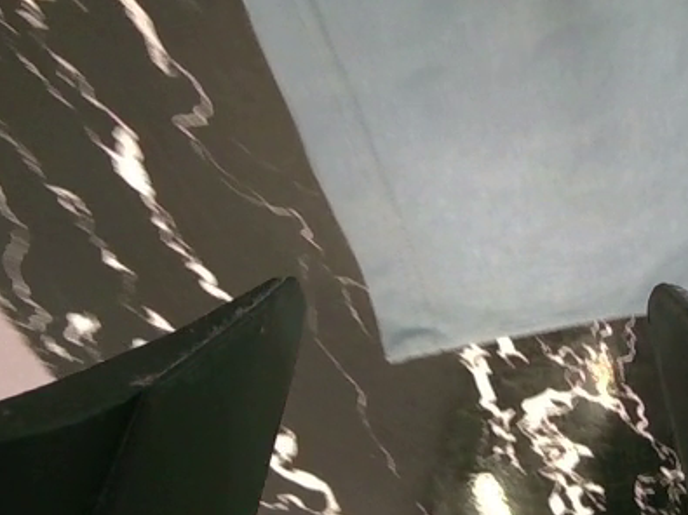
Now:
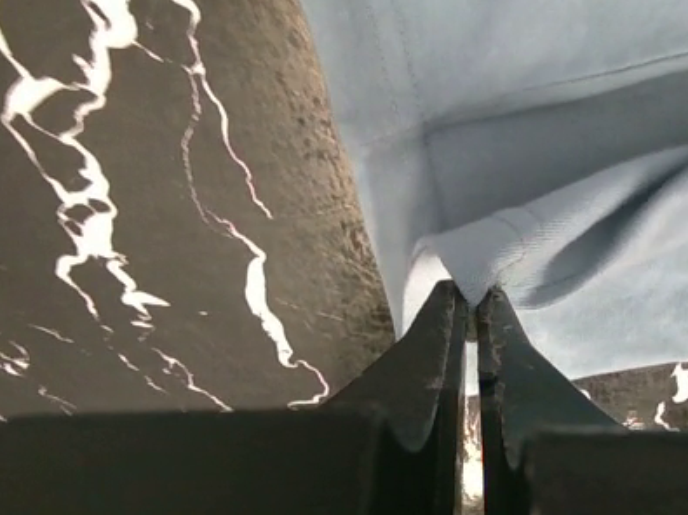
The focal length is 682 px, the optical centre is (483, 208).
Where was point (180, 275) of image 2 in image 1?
out of view
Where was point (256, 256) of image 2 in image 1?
out of view
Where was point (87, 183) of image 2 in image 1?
out of view
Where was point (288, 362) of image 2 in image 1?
[164, 66]
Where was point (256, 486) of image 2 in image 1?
on the gripper
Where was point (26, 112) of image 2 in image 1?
out of view
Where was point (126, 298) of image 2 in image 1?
out of view
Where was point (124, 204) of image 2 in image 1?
out of view
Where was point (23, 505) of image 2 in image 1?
on the gripper
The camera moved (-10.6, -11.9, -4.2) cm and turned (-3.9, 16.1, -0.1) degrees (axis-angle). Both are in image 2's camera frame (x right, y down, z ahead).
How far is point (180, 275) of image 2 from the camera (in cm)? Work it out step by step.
In image 1: out of view, so can't triangulate
Depth by eye ≈ 21.1 cm
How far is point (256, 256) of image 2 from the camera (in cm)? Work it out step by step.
In image 1: out of view, so can't triangulate
Depth by eye ≈ 21.0 cm
